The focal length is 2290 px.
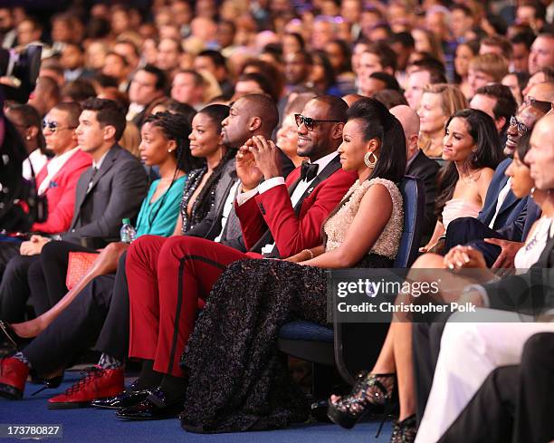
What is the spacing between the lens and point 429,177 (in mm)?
11883

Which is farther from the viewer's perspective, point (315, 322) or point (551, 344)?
point (315, 322)

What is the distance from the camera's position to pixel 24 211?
877 cm

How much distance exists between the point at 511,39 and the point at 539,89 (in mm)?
7448

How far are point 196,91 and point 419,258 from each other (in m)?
9.81

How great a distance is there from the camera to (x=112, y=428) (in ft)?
32.1

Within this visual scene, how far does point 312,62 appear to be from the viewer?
1981 cm

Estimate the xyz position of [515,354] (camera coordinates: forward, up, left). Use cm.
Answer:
(719, -42, -75)

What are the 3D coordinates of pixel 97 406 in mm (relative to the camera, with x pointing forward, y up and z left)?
(10562, -853, 830)

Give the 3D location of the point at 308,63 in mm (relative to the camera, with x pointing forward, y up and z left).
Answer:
(19672, 1355, -269)

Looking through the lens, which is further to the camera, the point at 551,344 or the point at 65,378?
the point at 65,378

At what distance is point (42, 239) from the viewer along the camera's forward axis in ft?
44.0

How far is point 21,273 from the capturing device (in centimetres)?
1310

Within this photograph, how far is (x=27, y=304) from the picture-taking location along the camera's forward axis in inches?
532

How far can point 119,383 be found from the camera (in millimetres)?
11031

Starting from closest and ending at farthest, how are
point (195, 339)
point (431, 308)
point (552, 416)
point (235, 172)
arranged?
point (552, 416) < point (431, 308) < point (195, 339) < point (235, 172)

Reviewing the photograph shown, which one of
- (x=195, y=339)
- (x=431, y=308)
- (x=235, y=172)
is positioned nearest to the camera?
(x=431, y=308)

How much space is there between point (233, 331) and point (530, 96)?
2.43 metres

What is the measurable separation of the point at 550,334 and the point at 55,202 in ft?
27.0

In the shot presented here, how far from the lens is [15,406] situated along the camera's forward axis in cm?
1090

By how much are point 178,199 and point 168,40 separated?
1036 centimetres

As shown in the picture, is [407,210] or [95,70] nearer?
[407,210]

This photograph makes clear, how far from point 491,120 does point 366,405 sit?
3.51 m
